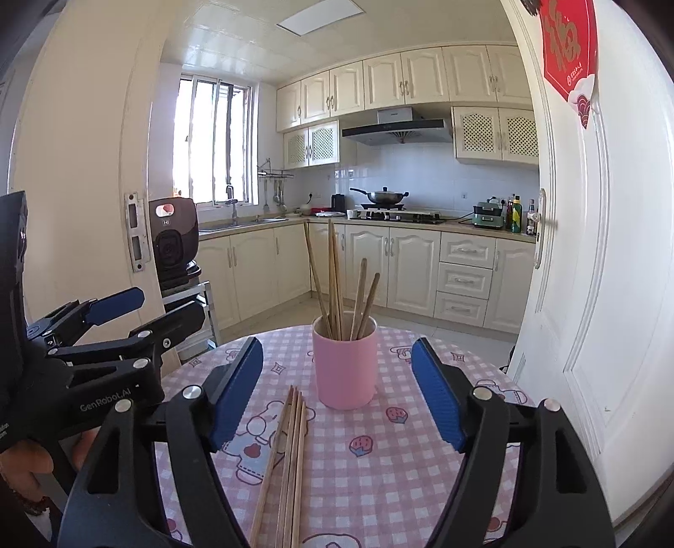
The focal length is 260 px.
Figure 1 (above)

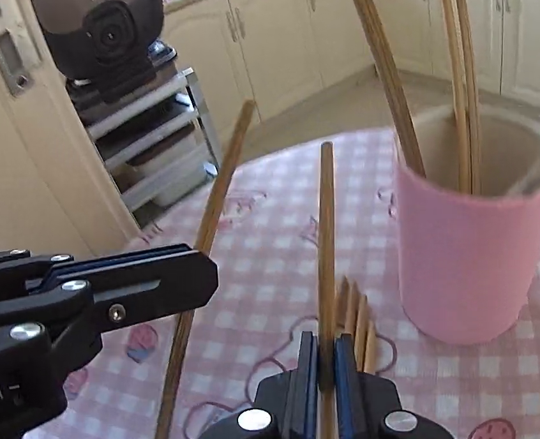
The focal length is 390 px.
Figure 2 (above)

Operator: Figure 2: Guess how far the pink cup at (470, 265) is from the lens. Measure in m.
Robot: 0.15
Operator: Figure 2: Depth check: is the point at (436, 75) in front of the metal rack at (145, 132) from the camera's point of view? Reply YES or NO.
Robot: NO.
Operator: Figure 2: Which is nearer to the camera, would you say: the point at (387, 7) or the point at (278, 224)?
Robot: point at (278, 224)
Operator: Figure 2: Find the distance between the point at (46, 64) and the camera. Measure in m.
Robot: 0.32
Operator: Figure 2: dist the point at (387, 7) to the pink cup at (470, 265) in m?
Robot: 2.10
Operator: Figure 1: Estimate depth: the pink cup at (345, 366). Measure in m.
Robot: 0.28
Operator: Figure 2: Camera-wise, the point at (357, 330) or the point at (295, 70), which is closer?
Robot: point at (357, 330)
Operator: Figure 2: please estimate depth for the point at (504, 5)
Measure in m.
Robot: 1.31
